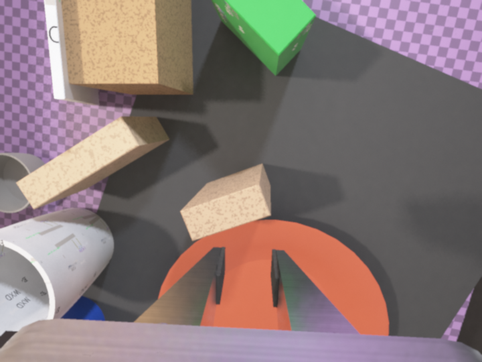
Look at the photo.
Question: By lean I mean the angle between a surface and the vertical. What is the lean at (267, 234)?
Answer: 62 deg

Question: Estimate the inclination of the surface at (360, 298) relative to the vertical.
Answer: 62 deg

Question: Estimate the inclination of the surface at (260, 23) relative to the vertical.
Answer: 90 deg

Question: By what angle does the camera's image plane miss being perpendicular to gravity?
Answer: 12 deg

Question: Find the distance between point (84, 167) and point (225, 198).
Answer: 11.6 cm

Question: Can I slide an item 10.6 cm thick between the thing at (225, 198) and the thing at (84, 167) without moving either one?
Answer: No

